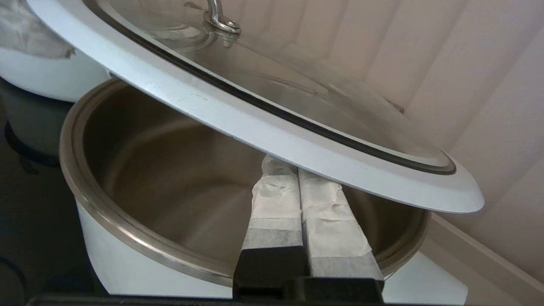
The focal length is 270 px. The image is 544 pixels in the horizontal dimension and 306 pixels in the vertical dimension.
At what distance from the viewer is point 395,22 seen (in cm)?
37.4

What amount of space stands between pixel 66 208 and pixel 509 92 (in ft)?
1.57

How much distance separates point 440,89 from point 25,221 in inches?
18.38

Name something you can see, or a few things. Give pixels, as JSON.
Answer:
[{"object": "lid", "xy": [255, 123]}, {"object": "pot", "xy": [127, 255]}]

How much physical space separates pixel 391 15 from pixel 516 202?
0.930 feet

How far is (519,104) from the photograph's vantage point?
0.971 feet

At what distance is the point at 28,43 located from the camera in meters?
0.34

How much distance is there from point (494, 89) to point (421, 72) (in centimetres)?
8.4

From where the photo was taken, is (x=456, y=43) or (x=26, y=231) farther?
(x=456, y=43)

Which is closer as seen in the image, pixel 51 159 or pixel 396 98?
pixel 51 159

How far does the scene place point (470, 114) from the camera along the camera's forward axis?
329 mm

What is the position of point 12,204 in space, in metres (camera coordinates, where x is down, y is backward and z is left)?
(0.045, -0.247, 0.238)

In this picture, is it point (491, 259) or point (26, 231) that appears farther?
point (491, 259)

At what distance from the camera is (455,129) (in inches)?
13.49

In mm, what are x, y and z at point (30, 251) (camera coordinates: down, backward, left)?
(78, -217, 195)

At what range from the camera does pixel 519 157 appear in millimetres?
304

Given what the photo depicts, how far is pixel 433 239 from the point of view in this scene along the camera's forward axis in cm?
37.4

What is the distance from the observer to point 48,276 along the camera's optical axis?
206 millimetres
